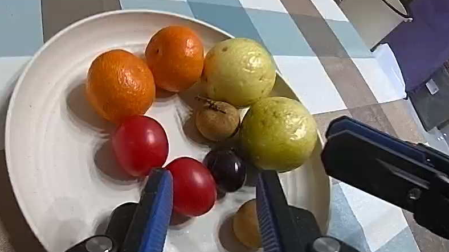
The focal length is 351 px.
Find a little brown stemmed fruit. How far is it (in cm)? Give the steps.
Position in the image: (217, 120)
Opposite edges: (192, 120), (239, 123)
Size in the image = √((239 - 192)² + (123 - 120)²) = 47 px
Physical size ≈ 3.7 cm
Depth = focal length · physical size / size in the image = 351 · 3.7 / 47 = 27.6 cm
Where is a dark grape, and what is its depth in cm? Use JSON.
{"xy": [225, 168], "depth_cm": 24.4}
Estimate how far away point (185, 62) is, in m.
0.267
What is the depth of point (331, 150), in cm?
16.2
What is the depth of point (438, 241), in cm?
34.6
